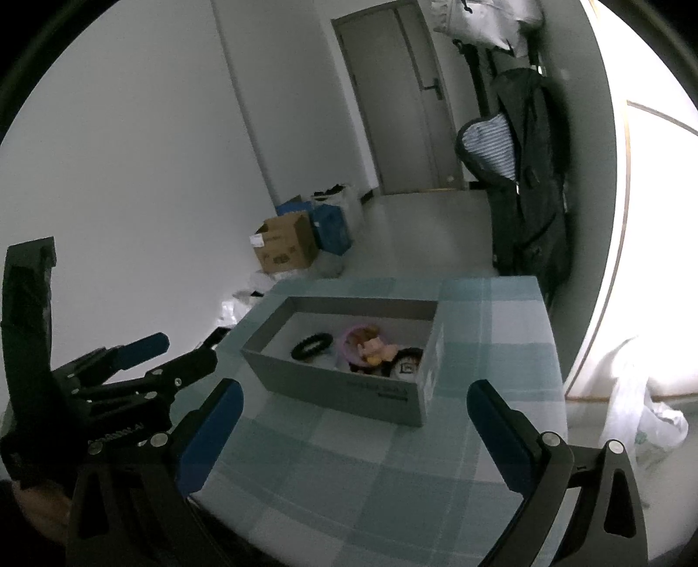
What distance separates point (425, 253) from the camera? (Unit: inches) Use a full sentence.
In this image, the depth of point (425, 253) is roughly 52.6 inches.
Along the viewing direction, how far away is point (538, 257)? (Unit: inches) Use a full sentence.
The z-distance from the camera to point (538, 257) is 15.5 inches.
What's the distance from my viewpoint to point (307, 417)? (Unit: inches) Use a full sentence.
Point (307, 417) is at a depth of 9.4 inches.
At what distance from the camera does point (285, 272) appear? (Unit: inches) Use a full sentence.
Looking through the camera, point (285, 272) is about 48.6 inches away.
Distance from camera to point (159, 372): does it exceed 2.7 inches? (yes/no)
yes
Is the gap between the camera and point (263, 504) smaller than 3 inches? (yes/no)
no
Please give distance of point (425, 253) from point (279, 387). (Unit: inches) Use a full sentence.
The estimated distance from point (279, 387) to point (425, 253) is 47.6 inches.
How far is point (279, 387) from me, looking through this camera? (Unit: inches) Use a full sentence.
Along the camera's viewing axis, point (279, 387) is 10.2 inches out.
